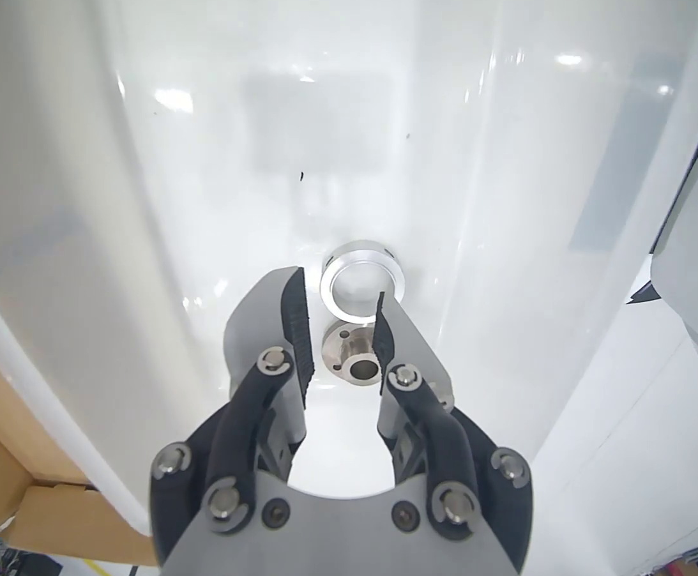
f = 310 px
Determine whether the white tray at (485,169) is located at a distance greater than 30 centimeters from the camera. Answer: no
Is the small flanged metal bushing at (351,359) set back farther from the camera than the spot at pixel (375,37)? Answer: yes
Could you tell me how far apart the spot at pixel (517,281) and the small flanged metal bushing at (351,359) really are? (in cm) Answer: 11.6 centimeters
